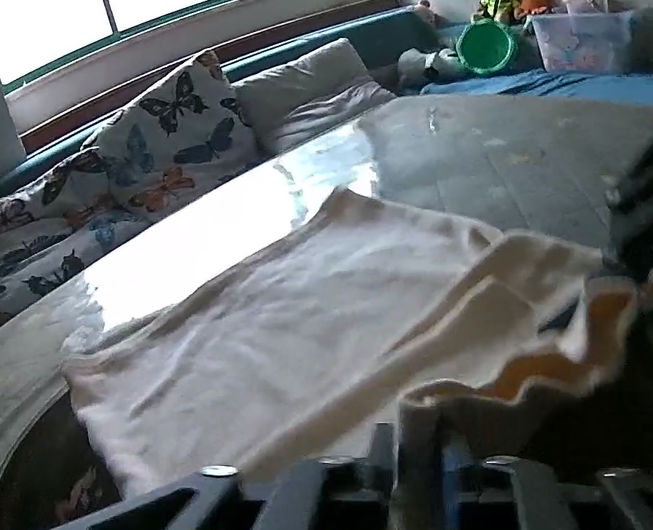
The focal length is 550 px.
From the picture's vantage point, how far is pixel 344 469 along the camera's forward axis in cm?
11.0

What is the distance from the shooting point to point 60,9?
2.32 m

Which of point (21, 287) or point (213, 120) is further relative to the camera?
point (213, 120)

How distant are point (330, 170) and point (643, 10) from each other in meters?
1.78

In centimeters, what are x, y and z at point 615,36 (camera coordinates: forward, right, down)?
(167.0, 102.7, -88.0)

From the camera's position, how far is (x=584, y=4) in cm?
171.5

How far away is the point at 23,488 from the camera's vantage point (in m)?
0.28

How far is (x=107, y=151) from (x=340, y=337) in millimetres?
1693

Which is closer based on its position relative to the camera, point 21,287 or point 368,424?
point 368,424

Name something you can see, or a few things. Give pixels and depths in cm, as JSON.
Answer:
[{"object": "cream garment", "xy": [296, 333], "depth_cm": 32.8}, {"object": "grey star-patterned table", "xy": [522, 158], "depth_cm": 47.8}, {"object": "green bowl", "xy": [487, 45], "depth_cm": 214.3}, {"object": "toy box", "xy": [584, 41], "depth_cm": 177.4}]

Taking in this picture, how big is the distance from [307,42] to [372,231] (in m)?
2.08

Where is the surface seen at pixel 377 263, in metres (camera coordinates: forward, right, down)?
(0.359, 0.034, -0.001)

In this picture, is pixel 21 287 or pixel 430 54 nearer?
pixel 21 287

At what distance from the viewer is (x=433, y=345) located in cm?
25.0

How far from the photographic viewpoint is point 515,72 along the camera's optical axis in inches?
81.31

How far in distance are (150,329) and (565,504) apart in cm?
35.9

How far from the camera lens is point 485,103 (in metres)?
0.67

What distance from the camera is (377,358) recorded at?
26.9 cm
